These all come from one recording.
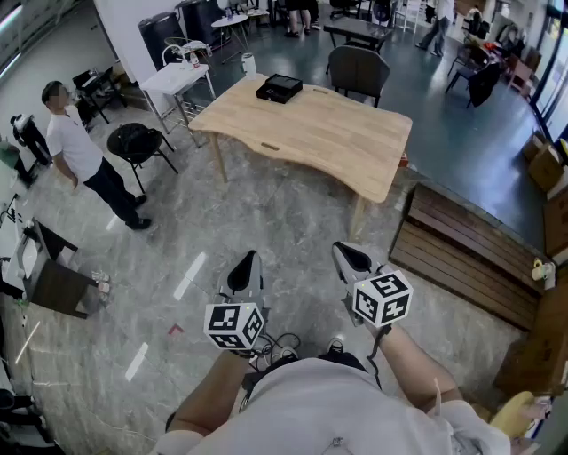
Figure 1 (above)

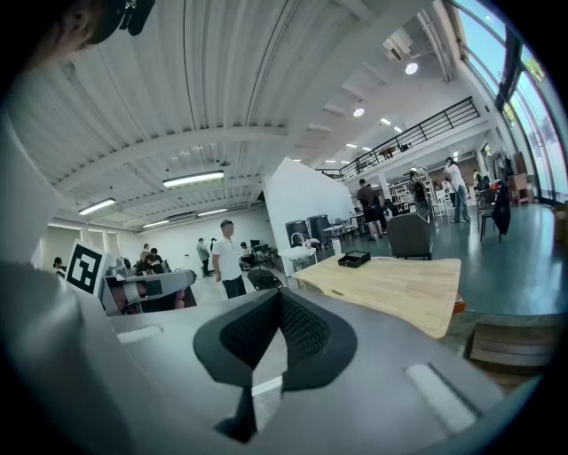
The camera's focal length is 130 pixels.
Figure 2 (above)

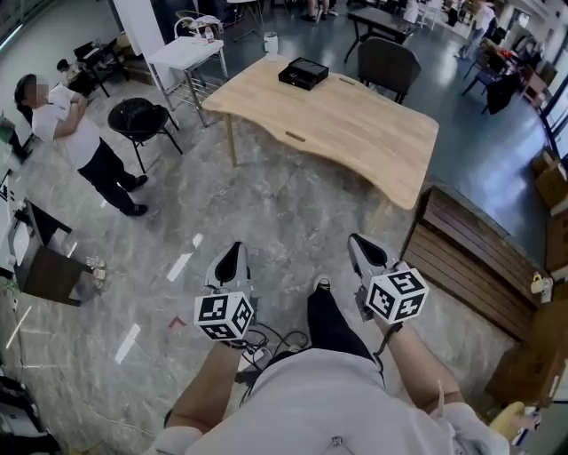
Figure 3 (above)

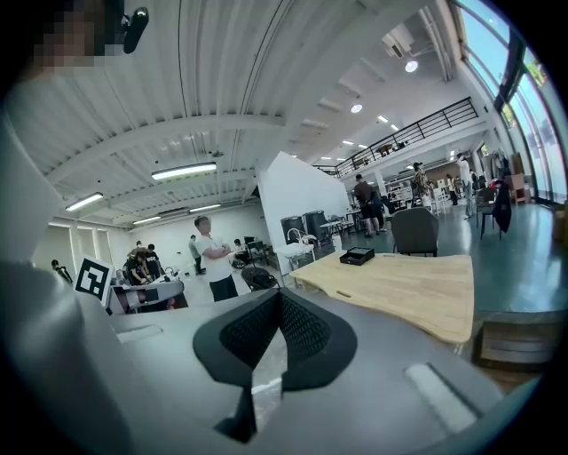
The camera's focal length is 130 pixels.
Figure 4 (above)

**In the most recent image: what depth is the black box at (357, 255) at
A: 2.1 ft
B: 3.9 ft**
B: 3.9 ft

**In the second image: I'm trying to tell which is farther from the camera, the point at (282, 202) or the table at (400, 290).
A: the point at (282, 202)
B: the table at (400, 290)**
A: the point at (282, 202)

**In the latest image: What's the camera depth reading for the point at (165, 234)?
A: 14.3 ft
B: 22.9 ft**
A: 14.3 ft

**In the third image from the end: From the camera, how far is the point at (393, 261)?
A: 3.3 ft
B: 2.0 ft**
A: 3.3 ft

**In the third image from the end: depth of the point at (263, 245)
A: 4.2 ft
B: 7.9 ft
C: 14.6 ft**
C: 14.6 ft

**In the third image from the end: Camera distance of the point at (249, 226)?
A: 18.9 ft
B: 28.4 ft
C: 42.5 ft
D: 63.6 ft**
A: 18.9 ft

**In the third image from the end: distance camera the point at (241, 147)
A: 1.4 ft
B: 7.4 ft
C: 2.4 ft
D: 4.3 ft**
B: 7.4 ft

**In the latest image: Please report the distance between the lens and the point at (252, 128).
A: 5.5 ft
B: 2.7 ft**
A: 5.5 ft

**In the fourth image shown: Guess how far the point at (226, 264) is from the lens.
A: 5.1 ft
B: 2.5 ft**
A: 5.1 ft

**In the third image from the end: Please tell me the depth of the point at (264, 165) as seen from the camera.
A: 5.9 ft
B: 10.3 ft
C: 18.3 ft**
B: 10.3 ft

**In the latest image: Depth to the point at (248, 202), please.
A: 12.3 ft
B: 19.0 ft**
B: 19.0 ft

